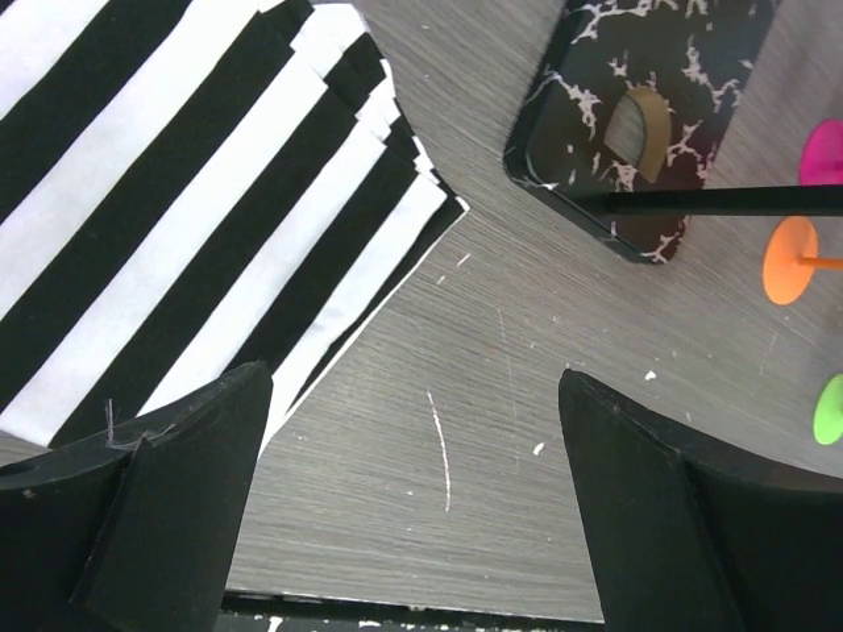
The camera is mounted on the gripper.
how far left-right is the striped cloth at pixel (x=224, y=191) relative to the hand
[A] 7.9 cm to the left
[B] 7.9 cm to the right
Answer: A
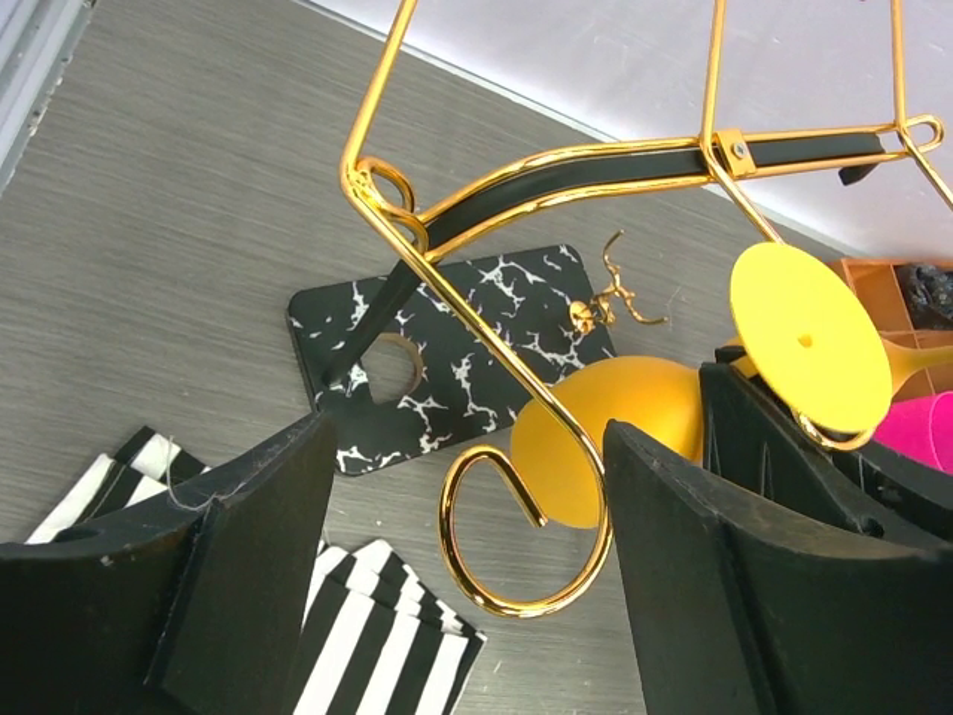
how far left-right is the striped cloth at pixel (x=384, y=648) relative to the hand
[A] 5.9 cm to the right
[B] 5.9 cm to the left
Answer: B
